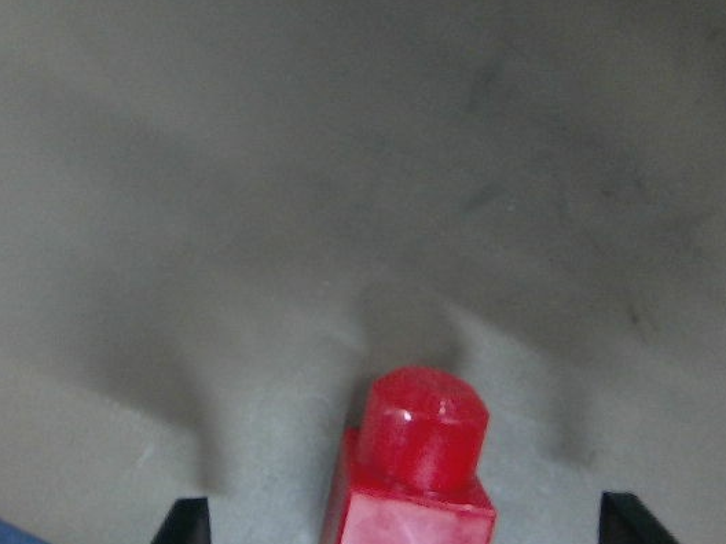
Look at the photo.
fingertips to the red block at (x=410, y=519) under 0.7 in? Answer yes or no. No
